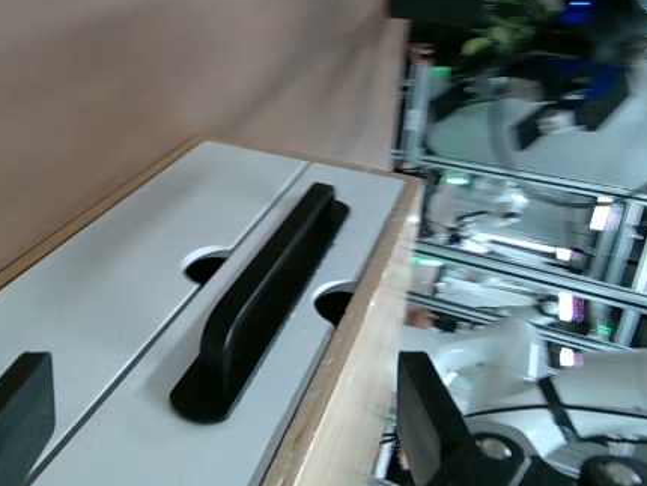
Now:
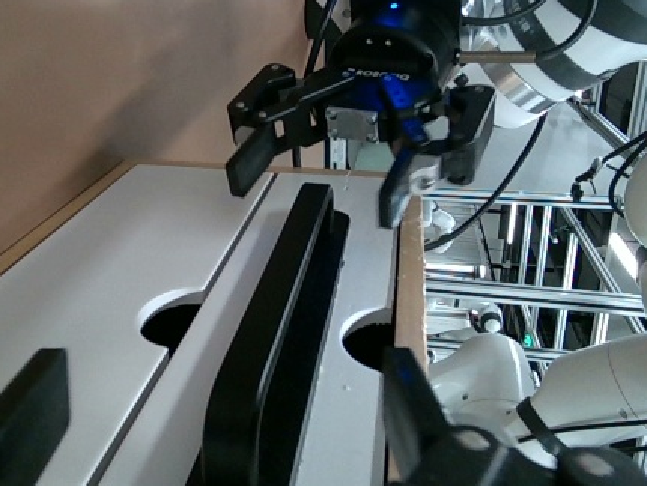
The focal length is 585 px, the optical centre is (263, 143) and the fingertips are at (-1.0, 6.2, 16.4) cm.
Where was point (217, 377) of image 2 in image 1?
[215, 308]
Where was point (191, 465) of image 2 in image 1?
[197, 358]
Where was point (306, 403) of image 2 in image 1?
[274, 334]
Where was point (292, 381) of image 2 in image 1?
[268, 319]
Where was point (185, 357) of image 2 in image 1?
[208, 292]
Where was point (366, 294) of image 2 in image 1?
[343, 269]
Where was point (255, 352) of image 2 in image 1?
[241, 296]
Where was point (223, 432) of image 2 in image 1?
[212, 341]
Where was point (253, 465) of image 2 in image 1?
[226, 361]
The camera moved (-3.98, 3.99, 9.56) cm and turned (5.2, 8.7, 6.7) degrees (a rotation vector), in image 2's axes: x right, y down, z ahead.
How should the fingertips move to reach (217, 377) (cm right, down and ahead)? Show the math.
In image 1: (215, 308)
Lens distortion: small
Without the rotation = (215, 308) rotated by (-5.2, -8.7, -6.7) degrees = (145, 382)
Parallax in x = 145 - 217 = -72 px
Pixels from centre = 145 - 263 = -118 px
Depth = (focal length * move right - pixels from centre * move ahead) / parallax = (585 * (-3.98) - (-118) * 9.56) / (-72) = (-2328.3 - (-1128.08)) / (-72) = -1200.22 / (-72) = 16.7 cm
Right of the camera = (x - centre x) * depth / focal length = (217 - 263) * 16.7 / 585 = -1.3 cm
Down from the camera = (y - centre y) * depth / focal length = (377 - 143) * 16.7 / 585 = 6.7 cm
From the fingertips = (right, down, depth) - fingertips = (-1.3, 6.7, 16.7) - (-1.0, 6.2, 16.4) = (-0.3, 0.5, 0.3) cm
Would closing now pinch that exact spot? yes
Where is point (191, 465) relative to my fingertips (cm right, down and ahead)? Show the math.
In image 1: (197, 358)
Lens distortion: small
Without the rotation = (197, 358) rotated by (-5.2, -8.7, -6.7) degrees = (131, 439)
Parallax in x = 131 - 191 = -60 px
Pixels from centre = 131 - 263 = -132 px
Depth = (focal length * move right - pixels from centre * move ahead) / parallax = (585 * (-3.98) - (-132) * 9.56) / (-60) = (-2328.3 - (-1261.92)) / (-60) = -1066.38 / (-60) = 17.8 cm
Right of the camera = (x - centre x) * depth / focal length = (191 - 263) * 17.8 / 585 = -2.2 cm
Down from the camera = (y - centre y) * depth / focal length = (465 - 143) * 17.8 / 585 = 9.8 cm
From the fingertips = (right, down, depth) - fingertips = (-2.2, 9.8, 17.8) - (-1.0, 6.2, 16.4) = (-1.2, 3.6, 1.4) cm
Would closing now pinch that exact spot? no
